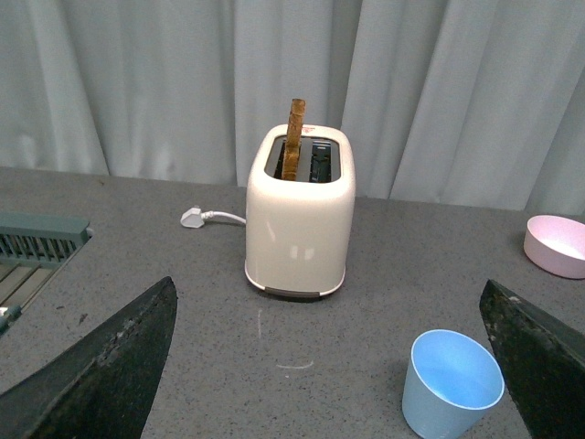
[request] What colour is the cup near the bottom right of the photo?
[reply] The cup is light blue.
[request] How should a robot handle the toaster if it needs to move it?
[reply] Grip it gently by the sides of its body, keeping clear of the slots on top and taking care not to snag the cord.
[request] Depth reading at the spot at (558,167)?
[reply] About 67.6cm.
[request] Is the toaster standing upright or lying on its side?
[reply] Standing upright
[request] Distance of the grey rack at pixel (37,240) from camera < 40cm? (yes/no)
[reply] No
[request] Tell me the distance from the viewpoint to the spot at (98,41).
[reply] I'd estimate 62.1cm.
